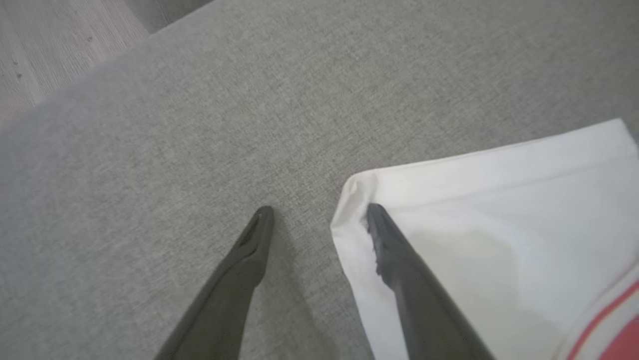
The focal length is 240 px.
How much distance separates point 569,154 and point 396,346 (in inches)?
4.43

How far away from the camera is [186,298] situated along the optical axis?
3.83 inches

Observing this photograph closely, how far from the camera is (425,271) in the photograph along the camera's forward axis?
0.233 ft

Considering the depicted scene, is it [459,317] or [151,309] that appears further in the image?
[151,309]

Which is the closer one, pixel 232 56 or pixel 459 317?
pixel 459 317

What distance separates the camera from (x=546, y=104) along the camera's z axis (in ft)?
0.36

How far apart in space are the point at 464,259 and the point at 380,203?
41 millimetres

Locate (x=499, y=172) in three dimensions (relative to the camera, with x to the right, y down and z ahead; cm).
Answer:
(7.7, -0.8, 10.3)

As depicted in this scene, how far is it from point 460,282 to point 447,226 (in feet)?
0.07

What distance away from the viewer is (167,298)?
9.7 cm

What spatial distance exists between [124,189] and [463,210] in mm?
144

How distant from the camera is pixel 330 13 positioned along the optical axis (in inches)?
4.60

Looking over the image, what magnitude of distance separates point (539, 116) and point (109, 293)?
0.20 meters

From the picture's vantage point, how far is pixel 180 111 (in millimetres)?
108

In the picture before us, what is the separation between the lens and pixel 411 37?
114 millimetres

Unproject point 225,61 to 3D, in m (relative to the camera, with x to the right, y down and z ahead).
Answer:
(-0.044, -0.061, 0.113)

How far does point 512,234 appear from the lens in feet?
0.32

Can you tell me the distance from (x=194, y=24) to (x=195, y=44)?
0.55 inches

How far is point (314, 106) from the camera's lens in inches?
4.26

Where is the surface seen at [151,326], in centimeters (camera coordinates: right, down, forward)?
(-6.8, 5.5, 9.6)
